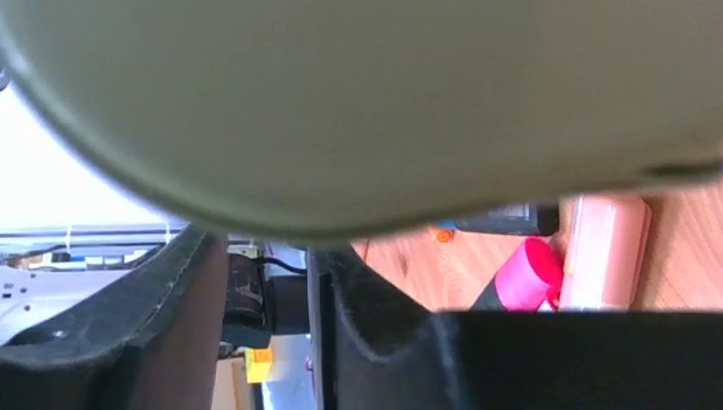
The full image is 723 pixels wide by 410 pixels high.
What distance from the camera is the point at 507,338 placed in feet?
0.117

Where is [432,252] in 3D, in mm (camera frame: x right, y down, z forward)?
(46, 31, 409)

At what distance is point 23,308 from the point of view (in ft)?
1.679

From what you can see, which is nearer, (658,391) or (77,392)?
(658,391)

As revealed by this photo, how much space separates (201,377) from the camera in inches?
4.46

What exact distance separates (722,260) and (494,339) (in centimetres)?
19.9

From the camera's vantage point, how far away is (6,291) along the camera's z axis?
0.511 m

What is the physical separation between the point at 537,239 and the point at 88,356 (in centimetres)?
24.9

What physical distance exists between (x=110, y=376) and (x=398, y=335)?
3.4 cm

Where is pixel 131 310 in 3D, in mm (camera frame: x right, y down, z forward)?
(-33, 15, 81)

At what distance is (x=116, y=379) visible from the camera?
0.068 m

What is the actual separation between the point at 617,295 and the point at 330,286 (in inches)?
6.86

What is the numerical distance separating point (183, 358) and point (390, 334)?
4.3 cm

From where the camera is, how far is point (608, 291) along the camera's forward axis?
239 millimetres

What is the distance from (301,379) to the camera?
809 mm

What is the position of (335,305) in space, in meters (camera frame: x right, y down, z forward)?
(-0.004, 0.015, 0.089)

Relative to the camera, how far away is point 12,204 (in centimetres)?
83.9

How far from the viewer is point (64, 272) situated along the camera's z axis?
1.773 feet

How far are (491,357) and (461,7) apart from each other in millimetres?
21
